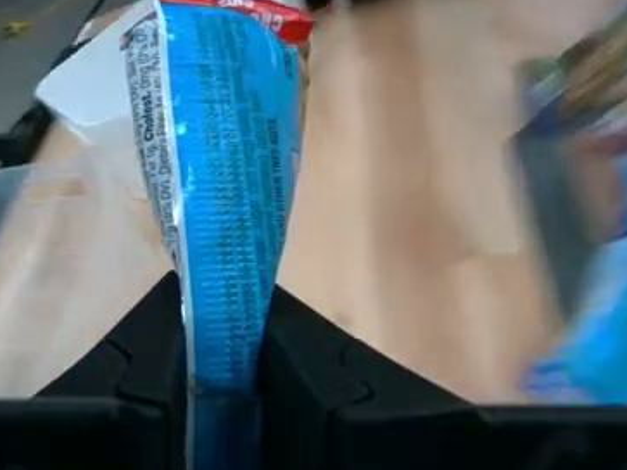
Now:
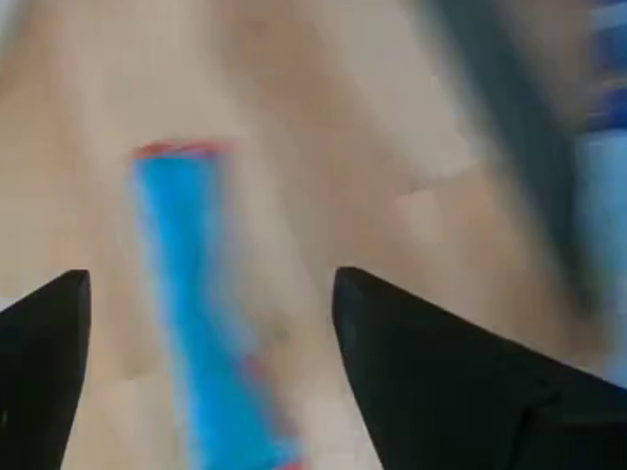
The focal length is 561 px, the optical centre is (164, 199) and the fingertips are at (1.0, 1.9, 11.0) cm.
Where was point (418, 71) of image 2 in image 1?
[496, 195]
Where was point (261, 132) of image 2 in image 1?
[376, 215]
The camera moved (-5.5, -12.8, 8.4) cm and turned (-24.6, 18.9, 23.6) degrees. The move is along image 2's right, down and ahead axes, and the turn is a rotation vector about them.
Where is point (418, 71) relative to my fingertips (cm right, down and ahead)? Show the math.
Match in image 1: (496, 195)
Lens distortion: small
Without the rotation = (496, 195) rotated by (24.6, -18.9, -23.6) degrees = (232, -144)
Disparity in y = -144 − 71 = -215 px
Pixels from centre = -144 − 199 = -343 px
Depth = (focal length × move down − pixels from centre × move ahead) ÷ disparity = (561 × (-12.8) − (-343) × 8.4) ÷ (-215) = (-7180.8 − (-2881.2)) ÷ (-215) = -4299.6 ÷ (-215) = 20.0 cm
Right of the camera = (x − centre x) × depth ÷ focal length = (418 − 164) × 20.0 ÷ 561 = 9.1 cm
Down from the camera = (y − centre y) × depth ÷ focal length = (71 − 199) × 20.0 ÷ 561 = -4.6 cm
Offset = (right, down, depth) − fingertips = (9.1, -4.6, 20.0) − (1.0, 1.9, 11.0) = (8.1, -6.5, 9.0) cm
Would closing now pinch that exact spot? no
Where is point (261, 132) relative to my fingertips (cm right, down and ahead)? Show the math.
Match in image 1: (376, 215)
Lens distortion: small
Without the rotation = (376, 215) rotated by (24.6, -18.9, -23.6) degrees = (132, -81)
Disparity in y = -81 − 132 = -213 px
Pixels from centre = -81 − 199 = -280 px
Depth = (focal length × move down − pixels from centre × move ahead) ÷ disparity = (561 × (-12.8) − (-280) × 8.4) ÷ (-213) = (-7180.8 − (-2352)) ÷ (-213) = -4828.8 ÷ (-213) = 22.7 cm
Right of the camera = (x − centre x) × depth ÷ focal length = (261 − 164) × 22.7 ÷ 561 = 3.9 cm
Down from the camera = (y − centre y) × depth ÷ focal length = (132 − 199) × 22.7 ÷ 561 = -2.7 cm
Offset = (right, down, depth) − fingertips = (3.9, -2.7, 22.7) − (1.0, 1.9, 11.0) = (2.9, -4.6, 11.7) cm
Would closing now pinch that exact spot? no
